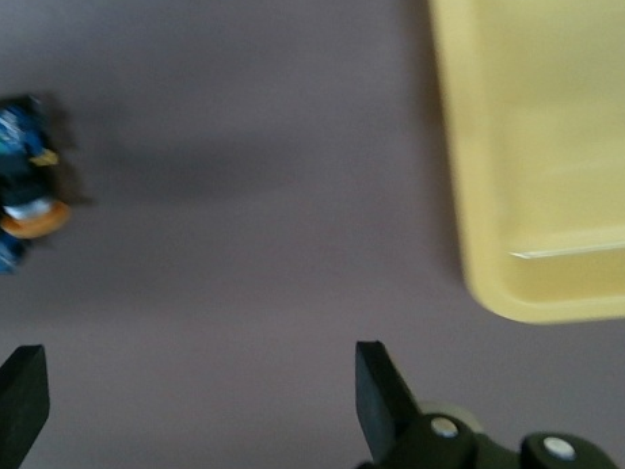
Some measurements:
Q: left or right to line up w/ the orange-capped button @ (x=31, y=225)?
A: Left
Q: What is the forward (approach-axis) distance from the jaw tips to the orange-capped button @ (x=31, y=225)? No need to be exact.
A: About 6 in
